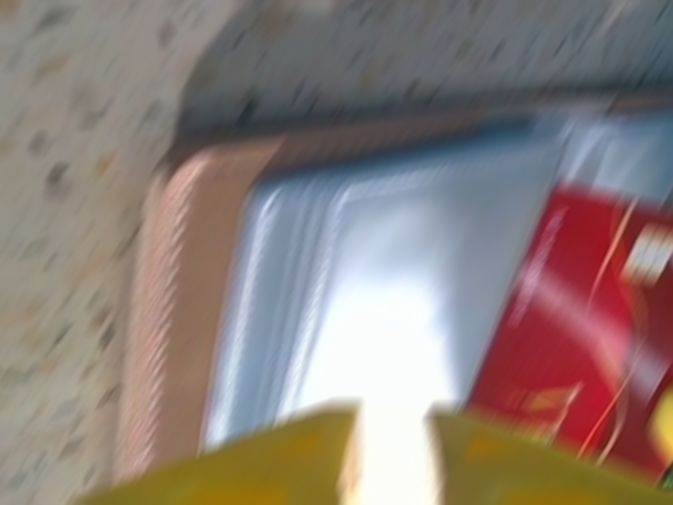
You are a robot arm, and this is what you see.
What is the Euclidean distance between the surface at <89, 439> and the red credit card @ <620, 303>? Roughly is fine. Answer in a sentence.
The vector from the surface at <89, 439> to the red credit card @ <620, 303> has a length of 108 mm.
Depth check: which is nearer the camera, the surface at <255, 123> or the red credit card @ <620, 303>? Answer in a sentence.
Of the surface at <255, 123> and the red credit card @ <620, 303>, nearest the camera position is the surface at <255, 123>.
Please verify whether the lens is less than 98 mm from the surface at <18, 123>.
Yes
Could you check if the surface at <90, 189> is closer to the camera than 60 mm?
No
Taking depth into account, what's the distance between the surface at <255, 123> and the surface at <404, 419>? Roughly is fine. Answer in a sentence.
The real-world distance between the surface at <255, 123> and the surface at <404, 419> is approximately 76 mm.
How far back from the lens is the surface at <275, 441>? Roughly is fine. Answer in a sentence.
From where the picture was taken, the surface at <275, 441> is about 81 mm away.
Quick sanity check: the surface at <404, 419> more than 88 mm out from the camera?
Yes
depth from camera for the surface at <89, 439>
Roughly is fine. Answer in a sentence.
The surface at <89, 439> lies at roughly 104 mm from the camera.
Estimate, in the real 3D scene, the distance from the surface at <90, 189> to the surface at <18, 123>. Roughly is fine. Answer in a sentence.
The distance separating the surface at <90, 189> and the surface at <18, 123> is roughly 12 mm.
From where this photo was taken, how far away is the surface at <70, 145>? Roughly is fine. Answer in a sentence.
Measured from the camera, the surface at <70, 145> is 76 mm away.
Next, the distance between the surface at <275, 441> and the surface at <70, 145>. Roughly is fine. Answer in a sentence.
In the real scene, the surface at <275, 441> and the surface at <70, 145> are separated by 39 mm, point to point.
